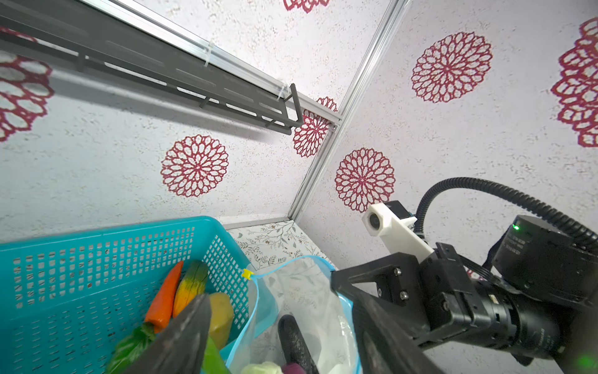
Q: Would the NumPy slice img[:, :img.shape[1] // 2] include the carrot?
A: Yes.
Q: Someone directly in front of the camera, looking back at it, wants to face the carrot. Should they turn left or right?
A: Right.
